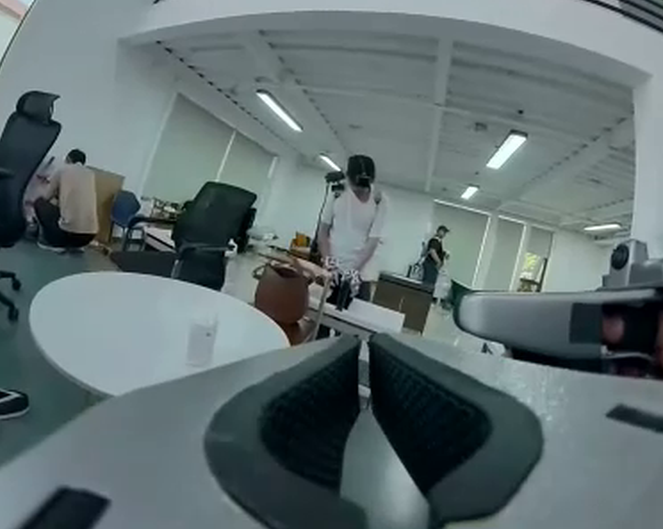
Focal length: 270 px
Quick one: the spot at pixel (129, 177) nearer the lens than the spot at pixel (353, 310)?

No

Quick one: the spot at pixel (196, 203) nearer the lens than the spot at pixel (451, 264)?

Yes

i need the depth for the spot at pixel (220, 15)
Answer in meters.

Around 1.69 m

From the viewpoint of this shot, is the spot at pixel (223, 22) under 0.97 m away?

No

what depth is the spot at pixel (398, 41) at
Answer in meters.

Around 1.79 m

